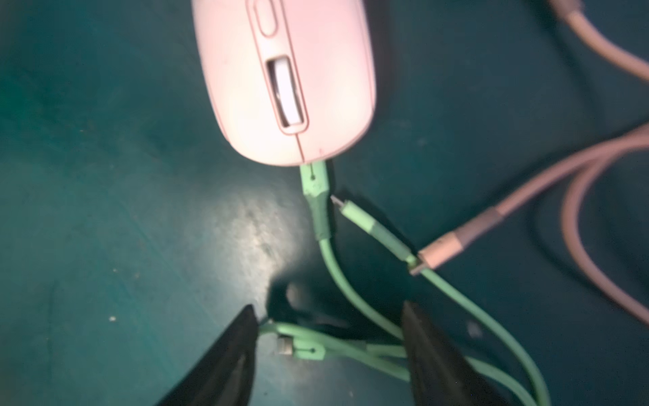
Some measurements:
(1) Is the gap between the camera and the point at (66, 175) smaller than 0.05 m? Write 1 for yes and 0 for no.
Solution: 0
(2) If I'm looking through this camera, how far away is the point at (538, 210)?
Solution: Around 0.091 m.
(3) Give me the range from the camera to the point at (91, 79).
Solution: About 0.113 m from the camera.
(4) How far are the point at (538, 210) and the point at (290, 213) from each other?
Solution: 0.102 m
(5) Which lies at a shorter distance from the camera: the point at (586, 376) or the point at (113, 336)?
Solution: The point at (586, 376) is nearer.
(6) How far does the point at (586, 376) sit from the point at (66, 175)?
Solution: ~0.249 m
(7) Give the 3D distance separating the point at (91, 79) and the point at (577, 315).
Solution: 0.239 m or so.
